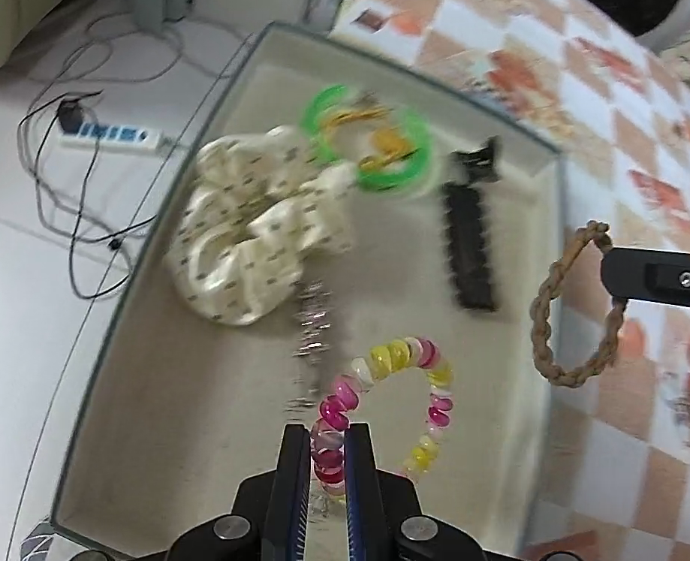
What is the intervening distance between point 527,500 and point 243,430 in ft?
0.482

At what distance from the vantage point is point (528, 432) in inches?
9.01

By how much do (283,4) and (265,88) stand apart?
2.838 ft

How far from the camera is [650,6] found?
0.834m

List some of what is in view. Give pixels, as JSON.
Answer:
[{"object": "bead bracelet", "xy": [402, 398]}]

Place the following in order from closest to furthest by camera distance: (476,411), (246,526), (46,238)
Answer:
(246,526) → (476,411) → (46,238)

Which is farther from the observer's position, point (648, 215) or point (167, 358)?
point (648, 215)

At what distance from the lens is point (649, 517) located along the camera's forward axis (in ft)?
0.840

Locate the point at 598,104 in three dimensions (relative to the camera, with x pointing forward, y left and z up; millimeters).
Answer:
(396, -257, 183)

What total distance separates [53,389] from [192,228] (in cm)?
67.8

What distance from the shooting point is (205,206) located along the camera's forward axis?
0.686 feet

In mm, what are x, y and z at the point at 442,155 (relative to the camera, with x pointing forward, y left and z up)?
(297, -65, 84)

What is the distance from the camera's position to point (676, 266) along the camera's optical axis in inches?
5.32

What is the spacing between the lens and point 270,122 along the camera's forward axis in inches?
10.56

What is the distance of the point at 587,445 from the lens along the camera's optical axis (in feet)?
0.853

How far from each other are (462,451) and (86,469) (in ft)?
0.622

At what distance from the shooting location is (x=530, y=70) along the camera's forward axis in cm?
37.5

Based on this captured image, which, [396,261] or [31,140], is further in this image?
[31,140]
